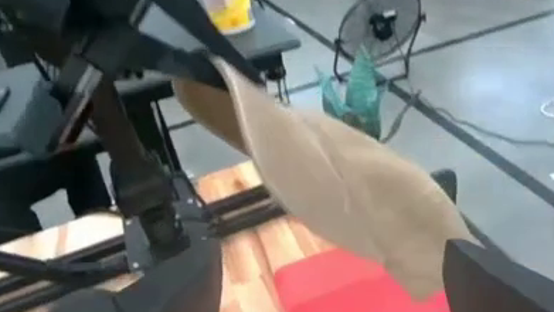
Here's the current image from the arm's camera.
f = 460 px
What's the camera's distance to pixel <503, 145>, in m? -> I'd say 2.22 m.
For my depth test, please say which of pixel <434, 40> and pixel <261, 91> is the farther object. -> Pixel <434, 40> is farther.
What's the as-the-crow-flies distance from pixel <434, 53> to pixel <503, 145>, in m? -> Roughly 1.21 m in a straight line.
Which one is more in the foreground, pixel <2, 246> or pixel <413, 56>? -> The closer one is pixel <2, 246>.
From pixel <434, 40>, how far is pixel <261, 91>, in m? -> approx 3.47 m
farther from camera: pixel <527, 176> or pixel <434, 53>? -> It's pixel <434, 53>.
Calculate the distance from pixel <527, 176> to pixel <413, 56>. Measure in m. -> I'd say 1.48 m.
